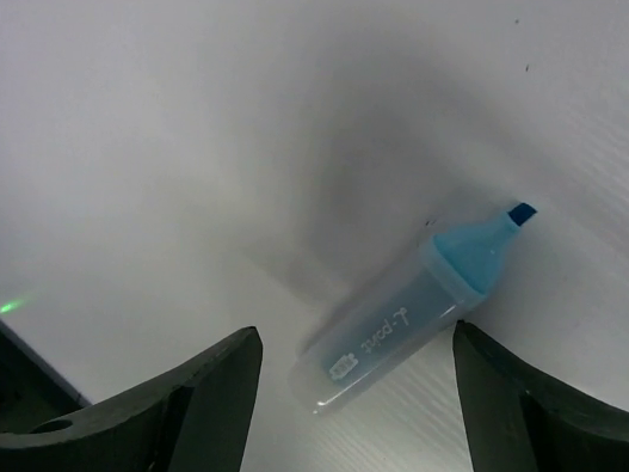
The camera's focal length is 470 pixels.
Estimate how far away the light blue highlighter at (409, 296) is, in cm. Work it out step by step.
Actual span ≈ 2.5 cm
Edge pixels: (389, 270), (438, 332)
Apparent span = √((438 - 389)² + (332 - 270)²) = 79 px
Depth = focal length · actual span / apparent span = 470 · 2.5 / 79 = 14.9 cm
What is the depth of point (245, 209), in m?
0.166
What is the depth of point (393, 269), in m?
0.152
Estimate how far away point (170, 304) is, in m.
0.195
